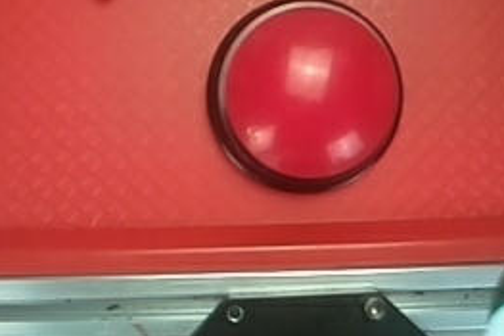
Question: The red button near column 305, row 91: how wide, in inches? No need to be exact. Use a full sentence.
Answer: From the image, the width of the red button near column 305, row 91 is estimated at 3 inches.

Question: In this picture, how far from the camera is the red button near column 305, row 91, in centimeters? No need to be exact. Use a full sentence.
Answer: The estimated depth of the red button near column 305, row 91 from the camera is 25 centimeters.

